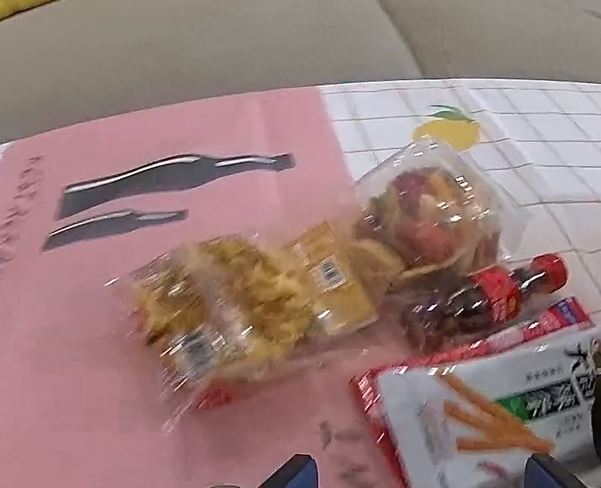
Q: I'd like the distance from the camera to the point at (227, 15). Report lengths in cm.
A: Maybe 64.0 cm.
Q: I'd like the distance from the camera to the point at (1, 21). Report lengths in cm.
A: The point at (1, 21) sits about 78.1 cm away.
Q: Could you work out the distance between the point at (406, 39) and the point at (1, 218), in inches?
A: Looks like 19.4 in.
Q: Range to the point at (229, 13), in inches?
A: It's 25.5 in away.
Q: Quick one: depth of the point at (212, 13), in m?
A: Approximately 0.647 m.
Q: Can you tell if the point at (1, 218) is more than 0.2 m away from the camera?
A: yes
